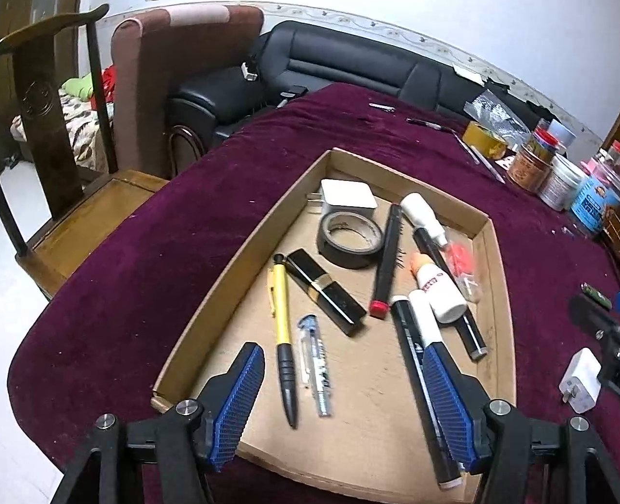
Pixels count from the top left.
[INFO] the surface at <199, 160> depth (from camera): 12 inches
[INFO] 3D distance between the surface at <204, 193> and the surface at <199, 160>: 3 inches
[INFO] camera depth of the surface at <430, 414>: 6 inches
